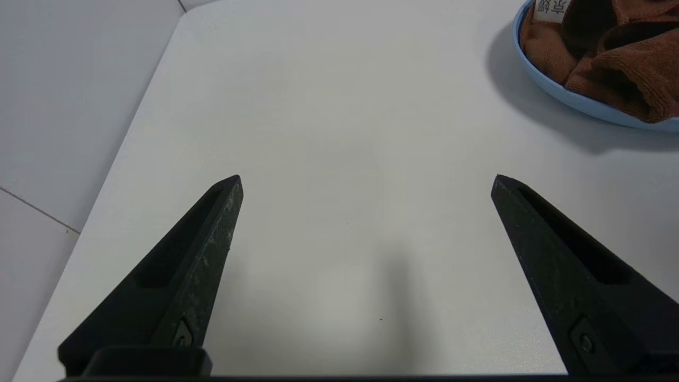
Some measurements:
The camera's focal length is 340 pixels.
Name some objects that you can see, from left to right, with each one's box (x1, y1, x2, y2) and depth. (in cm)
- light blue bowl: [512, 0, 679, 133], 21.6 cm
- brown towel: [520, 6, 577, 85], 26.0 cm
- brown towel: [565, 29, 679, 123], 18.8 cm

